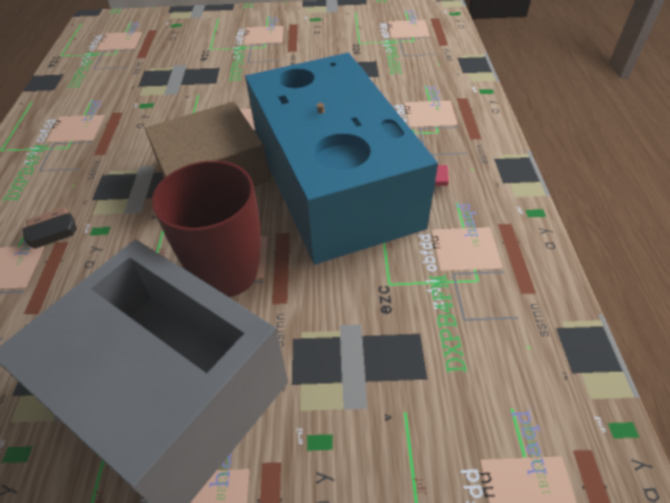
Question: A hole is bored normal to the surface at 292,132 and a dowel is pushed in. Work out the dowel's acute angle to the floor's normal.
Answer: 0 deg

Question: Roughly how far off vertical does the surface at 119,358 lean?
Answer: 90 deg

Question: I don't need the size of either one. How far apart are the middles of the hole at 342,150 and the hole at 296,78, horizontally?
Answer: 10.7cm

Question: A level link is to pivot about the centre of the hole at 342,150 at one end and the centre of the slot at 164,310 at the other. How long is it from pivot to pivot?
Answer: 16.9cm

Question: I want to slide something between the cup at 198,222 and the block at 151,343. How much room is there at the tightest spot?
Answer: 1.2cm

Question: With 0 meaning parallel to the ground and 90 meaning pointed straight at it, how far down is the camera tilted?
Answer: 50 deg

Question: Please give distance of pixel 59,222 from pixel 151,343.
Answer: 20.4cm

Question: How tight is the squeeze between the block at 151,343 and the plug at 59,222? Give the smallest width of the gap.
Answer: 11.1cm

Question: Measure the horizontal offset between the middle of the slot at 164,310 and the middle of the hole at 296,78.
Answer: 24.4cm

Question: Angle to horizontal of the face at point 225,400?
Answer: 90 deg

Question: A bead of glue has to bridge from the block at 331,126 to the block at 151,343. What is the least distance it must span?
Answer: 8.7cm

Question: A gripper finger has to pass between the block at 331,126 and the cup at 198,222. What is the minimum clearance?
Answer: 3.2cm

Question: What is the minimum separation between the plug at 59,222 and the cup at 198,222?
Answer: 11.3cm

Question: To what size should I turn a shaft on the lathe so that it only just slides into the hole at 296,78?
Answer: 3.2cm

